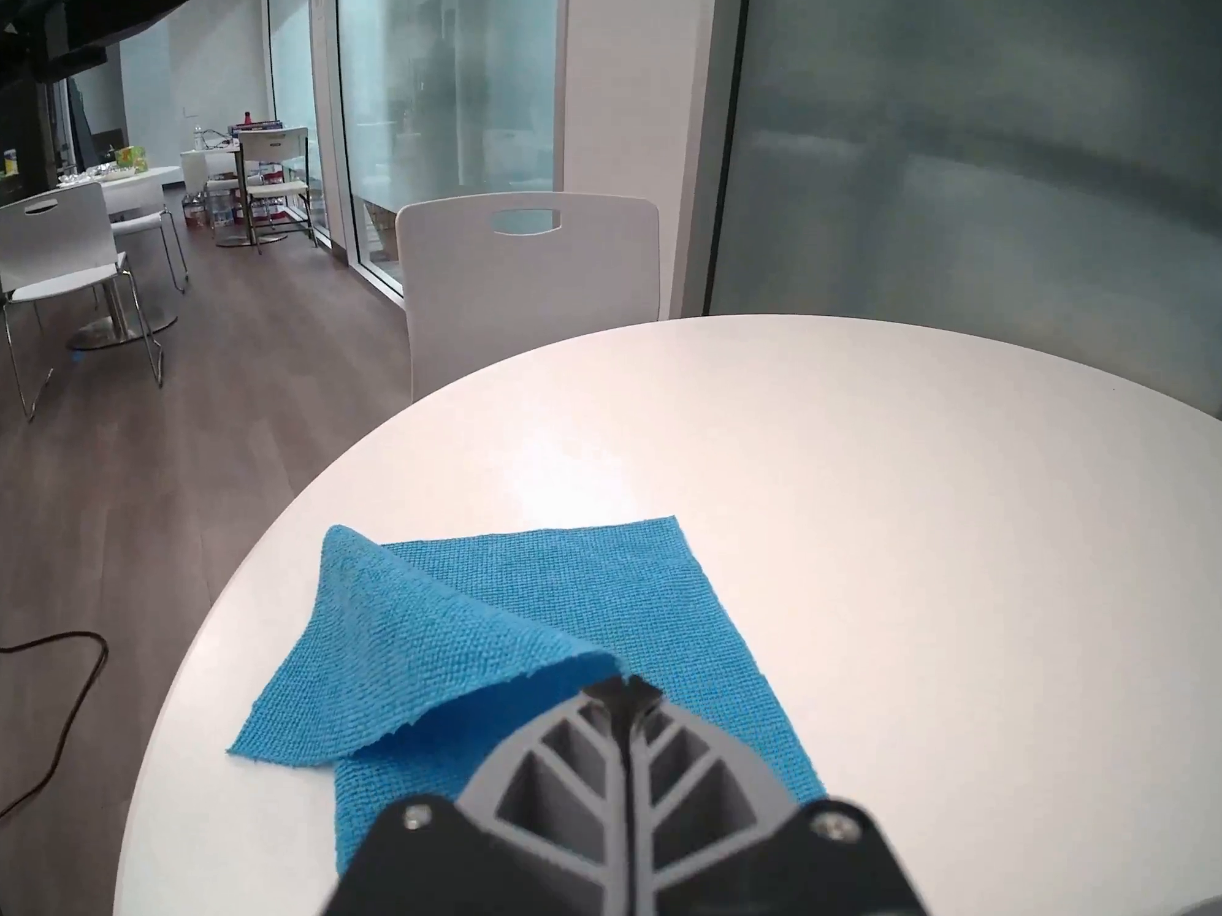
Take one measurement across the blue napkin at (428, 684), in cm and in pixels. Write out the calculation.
Real size ≈ 18.3 cm
Edges: (251, 711), (741, 638)
Size in pixels = √((741 − 251)² + (711 − 638)²) = 495 px
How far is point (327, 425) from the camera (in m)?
1.97
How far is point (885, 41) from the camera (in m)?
0.76
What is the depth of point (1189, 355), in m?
0.60
